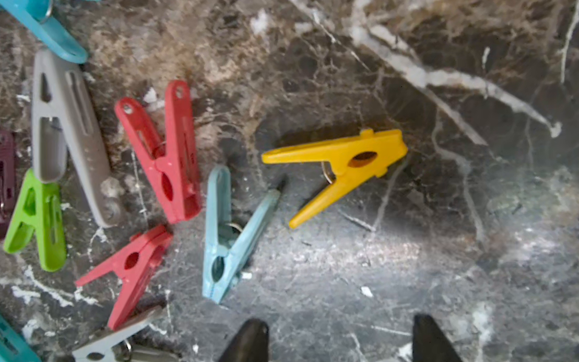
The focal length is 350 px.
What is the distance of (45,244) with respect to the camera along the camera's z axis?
7.78 inches

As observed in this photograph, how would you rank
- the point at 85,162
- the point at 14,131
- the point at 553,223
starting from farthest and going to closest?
the point at 14,131, the point at 85,162, the point at 553,223

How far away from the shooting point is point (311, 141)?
5.67 inches

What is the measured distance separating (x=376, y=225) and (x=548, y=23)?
92 mm

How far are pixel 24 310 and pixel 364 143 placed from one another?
221mm

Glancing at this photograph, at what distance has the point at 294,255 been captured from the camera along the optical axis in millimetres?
161

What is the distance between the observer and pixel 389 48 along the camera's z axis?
0.123 meters

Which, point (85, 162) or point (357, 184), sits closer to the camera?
point (357, 184)

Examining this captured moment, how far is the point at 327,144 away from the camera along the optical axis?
13.0 centimetres

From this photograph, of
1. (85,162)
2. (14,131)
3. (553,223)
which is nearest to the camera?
(553,223)

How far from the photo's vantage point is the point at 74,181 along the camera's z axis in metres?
0.195

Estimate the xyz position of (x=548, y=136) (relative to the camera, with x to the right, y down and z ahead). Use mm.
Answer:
(91, -14, 111)

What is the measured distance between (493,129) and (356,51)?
57mm

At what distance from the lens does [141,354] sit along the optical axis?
204 millimetres

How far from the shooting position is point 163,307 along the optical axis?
0.195 m

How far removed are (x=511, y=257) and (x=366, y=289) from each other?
5.9cm

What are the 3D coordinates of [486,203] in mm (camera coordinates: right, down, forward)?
(74, 8, 125)

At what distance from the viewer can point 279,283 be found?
16.7 centimetres

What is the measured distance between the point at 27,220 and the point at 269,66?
0.478 feet

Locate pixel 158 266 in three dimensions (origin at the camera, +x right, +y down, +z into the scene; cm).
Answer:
(-6.3, 3.8, 19.0)

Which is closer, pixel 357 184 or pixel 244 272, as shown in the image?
pixel 357 184

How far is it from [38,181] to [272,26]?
0.433ft

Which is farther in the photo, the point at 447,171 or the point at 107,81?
the point at 107,81
